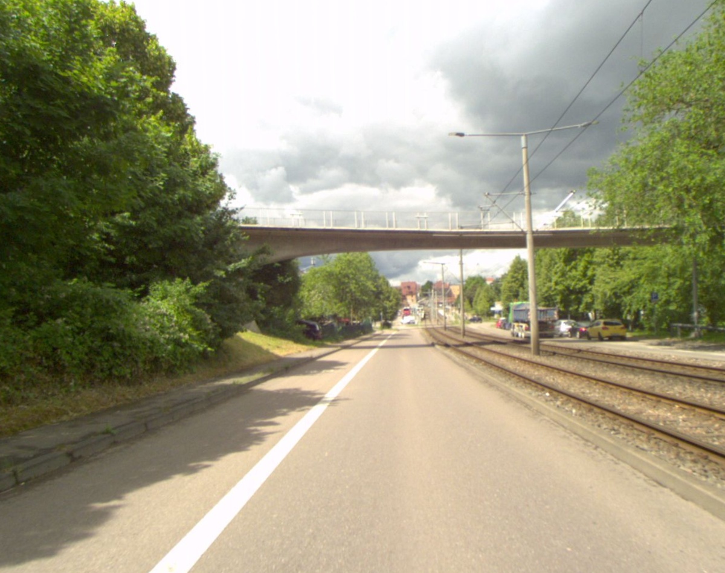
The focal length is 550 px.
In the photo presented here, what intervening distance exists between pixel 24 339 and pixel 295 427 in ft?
17.5

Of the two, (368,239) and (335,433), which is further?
(368,239)

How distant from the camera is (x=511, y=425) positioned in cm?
864

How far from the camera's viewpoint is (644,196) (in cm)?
2520

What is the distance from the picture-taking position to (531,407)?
975 centimetres

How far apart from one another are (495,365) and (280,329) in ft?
72.6

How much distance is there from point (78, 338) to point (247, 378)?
6466 mm

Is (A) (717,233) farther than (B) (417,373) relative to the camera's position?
Yes

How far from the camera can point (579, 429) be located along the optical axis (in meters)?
7.69

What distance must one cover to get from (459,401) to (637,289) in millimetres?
35110

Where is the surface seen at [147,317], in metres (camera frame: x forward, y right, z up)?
(13.91, -5.26, -0.80)

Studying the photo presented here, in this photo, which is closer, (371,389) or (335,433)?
(335,433)

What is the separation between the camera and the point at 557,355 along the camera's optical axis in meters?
24.0

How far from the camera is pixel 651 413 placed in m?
9.63

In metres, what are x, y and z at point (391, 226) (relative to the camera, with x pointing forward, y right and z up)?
(39.09, 2.23, 4.12)

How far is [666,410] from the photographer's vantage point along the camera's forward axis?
9622 millimetres

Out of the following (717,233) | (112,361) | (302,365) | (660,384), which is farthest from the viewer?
(717,233)

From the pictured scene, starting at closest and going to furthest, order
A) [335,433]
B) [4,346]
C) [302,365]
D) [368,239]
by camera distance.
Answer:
1. [335,433]
2. [4,346]
3. [302,365]
4. [368,239]

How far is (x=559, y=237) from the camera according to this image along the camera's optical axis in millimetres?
33541

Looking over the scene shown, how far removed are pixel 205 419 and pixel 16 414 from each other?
296cm

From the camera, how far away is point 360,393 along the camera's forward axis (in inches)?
529

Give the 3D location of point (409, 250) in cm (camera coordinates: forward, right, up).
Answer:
(3764, 335, 238)

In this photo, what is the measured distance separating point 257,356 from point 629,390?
15.2 m
